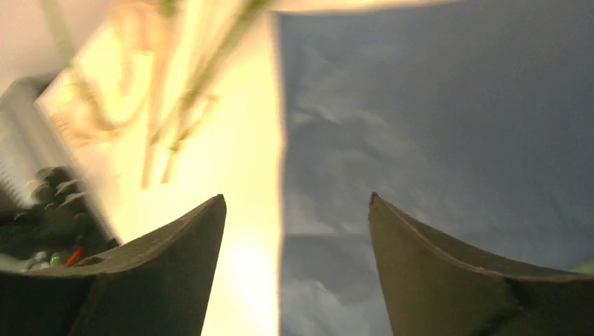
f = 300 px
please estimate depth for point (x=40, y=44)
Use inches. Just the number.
20.4
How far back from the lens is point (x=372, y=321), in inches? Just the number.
12.1
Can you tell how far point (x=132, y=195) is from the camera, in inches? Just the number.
16.9
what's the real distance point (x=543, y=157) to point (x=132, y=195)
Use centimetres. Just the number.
49.8
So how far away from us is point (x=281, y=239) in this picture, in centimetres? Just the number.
35.5
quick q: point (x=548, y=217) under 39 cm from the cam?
Yes
